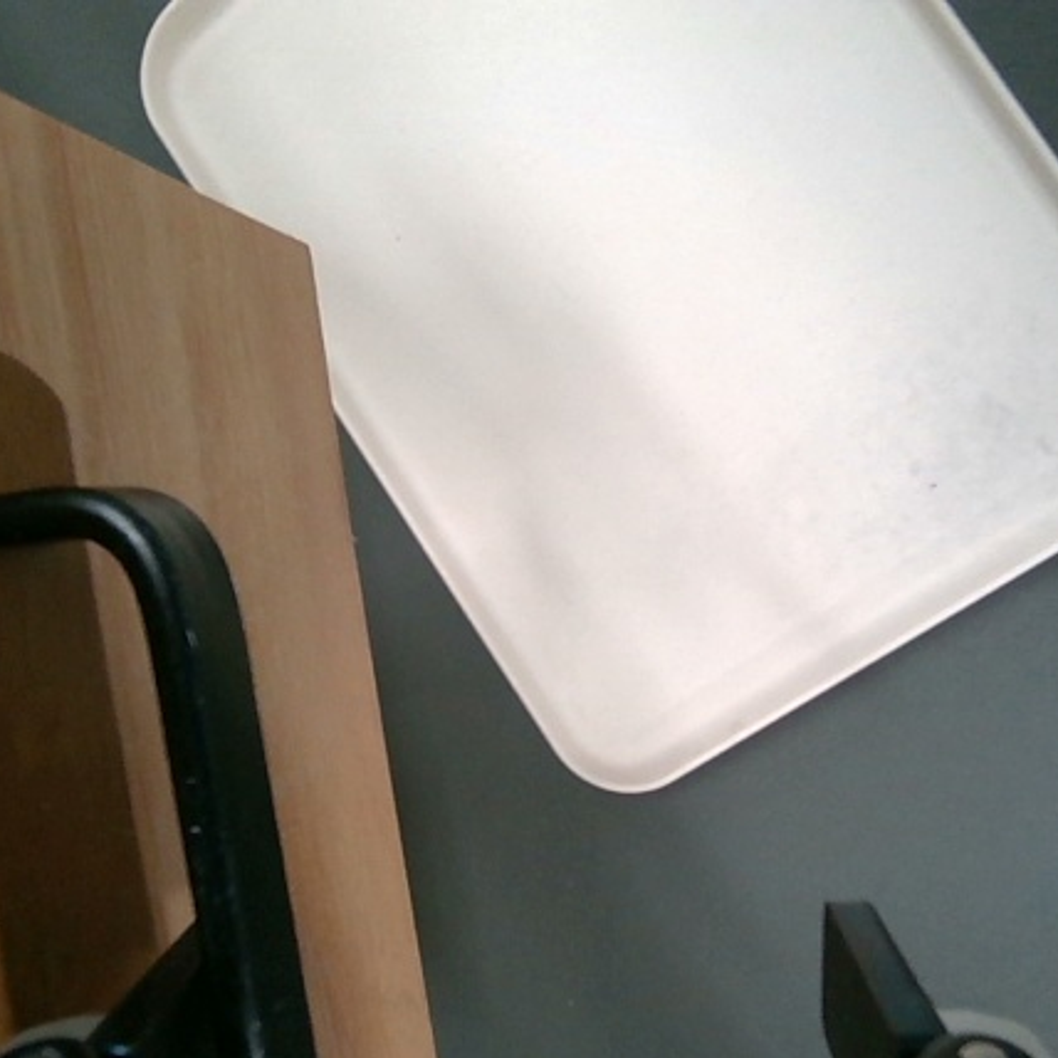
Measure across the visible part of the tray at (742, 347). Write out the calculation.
Actual size ≈ 27.5 cm
Edges: (360, 442), (974, 49)
Size in the image = √((974 - 360)² + (442 - 49)²) = 729 px
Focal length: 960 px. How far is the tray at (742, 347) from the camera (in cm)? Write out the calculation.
Depth = focal length · actual size / size in the image = 960 · 27.5 / 729 = 36.2 cm
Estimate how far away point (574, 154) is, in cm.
37.0
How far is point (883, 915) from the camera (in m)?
0.38
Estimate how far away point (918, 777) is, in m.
0.37
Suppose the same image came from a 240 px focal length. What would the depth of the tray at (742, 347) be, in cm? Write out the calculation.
Depth = focal length · actual size / size in the image = 240 · 27.5 / 729 = 9.1 cm
